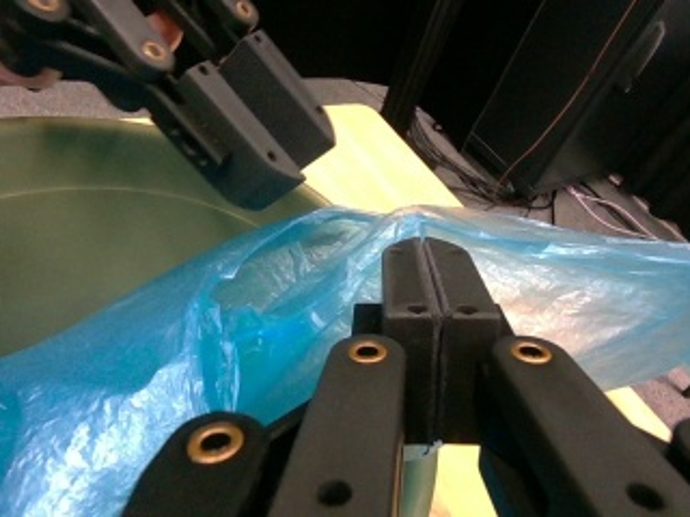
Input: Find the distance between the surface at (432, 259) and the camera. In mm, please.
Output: 99
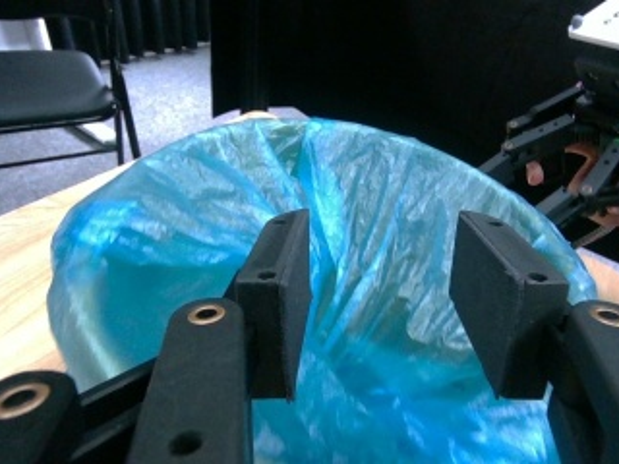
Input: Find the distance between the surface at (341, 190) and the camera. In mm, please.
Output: 232
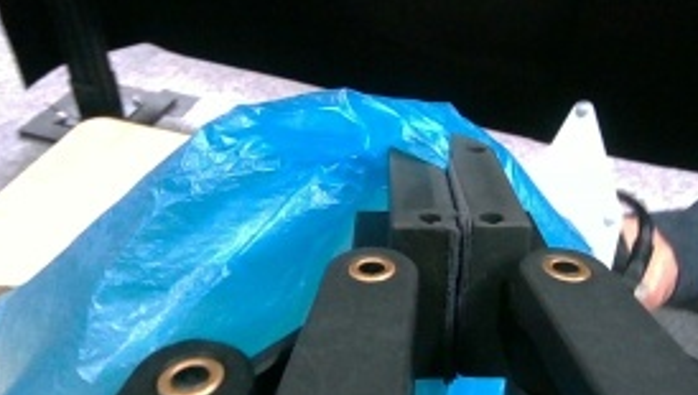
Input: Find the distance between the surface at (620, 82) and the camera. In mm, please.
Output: 1237
